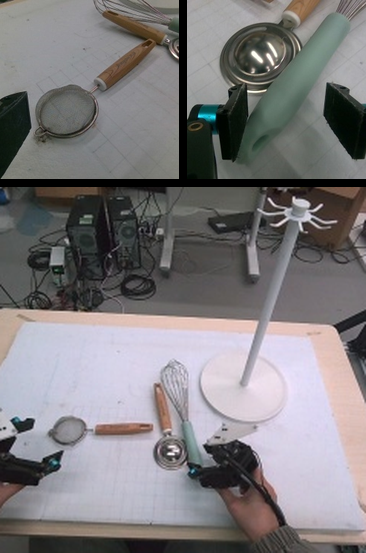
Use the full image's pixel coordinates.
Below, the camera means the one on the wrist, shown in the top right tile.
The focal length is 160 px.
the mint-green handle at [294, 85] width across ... 0.024 meters
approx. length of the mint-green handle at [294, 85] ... 0.138 meters
